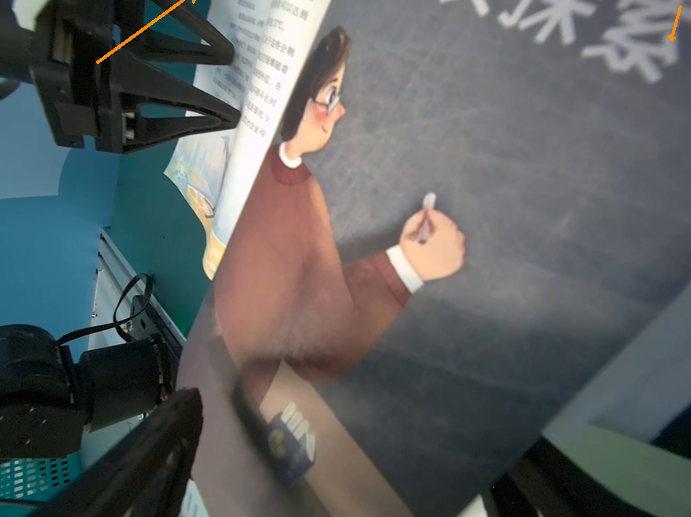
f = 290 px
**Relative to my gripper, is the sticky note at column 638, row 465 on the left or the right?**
right

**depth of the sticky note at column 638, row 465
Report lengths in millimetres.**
85 mm

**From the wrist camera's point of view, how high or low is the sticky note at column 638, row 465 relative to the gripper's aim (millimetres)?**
down by 4 mm

